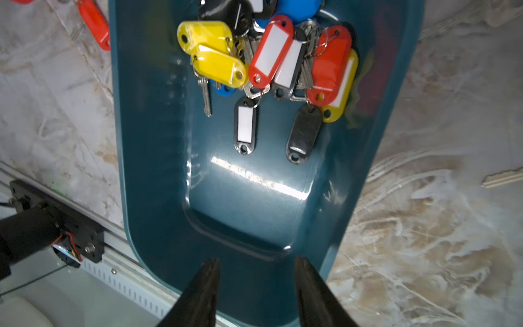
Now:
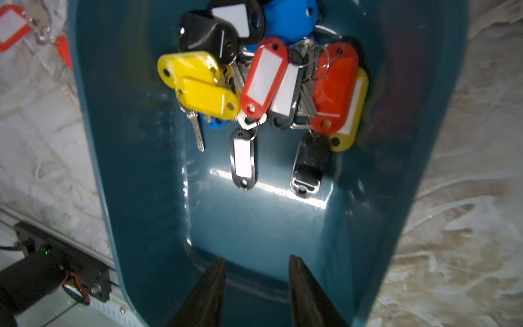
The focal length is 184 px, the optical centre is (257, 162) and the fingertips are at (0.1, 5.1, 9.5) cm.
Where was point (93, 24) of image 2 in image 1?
out of view
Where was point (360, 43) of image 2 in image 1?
[353, 28]
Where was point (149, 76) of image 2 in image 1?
[168, 40]
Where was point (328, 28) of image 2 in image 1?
[329, 13]
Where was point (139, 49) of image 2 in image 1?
[163, 14]
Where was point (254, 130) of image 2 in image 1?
[258, 99]
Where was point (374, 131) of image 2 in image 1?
[358, 105]
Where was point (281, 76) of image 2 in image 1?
[286, 51]
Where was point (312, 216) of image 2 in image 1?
[301, 182]
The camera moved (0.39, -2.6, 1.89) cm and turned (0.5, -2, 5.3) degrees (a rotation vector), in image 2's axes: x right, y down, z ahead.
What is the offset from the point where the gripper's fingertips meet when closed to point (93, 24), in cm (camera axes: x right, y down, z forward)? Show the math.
Same point in image 1: out of view, so can't triangulate
Estimated depth: about 9.4 cm
Right of the camera: about -8.4 cm
Down from the camera: about -6.6 cm
From the fingertips = (right, down, depth) - fingertips = (-8.4, -6.6, 9.4) - (0.1, 5.1, 9.5) = (-8.5, -11.7, -0.1) cm
Between the fingers? no
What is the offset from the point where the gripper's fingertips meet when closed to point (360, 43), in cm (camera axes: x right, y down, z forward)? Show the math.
Same point in image 1: (353, 28)
Lens distortion: small, but non-square pixels can throw off triangulation
Estimated depth: about 10.2 cm
Right of the camera: about 5.7 cm
Down from the camera: about -6.2 cm
From the fingertips = (right, down, depth) - fingertips = (5.7, -6.2, 10.2) - (0.1, 5.1, 9.5) = (5.6, -11.3, 0.7) cm
Between the fingers? no
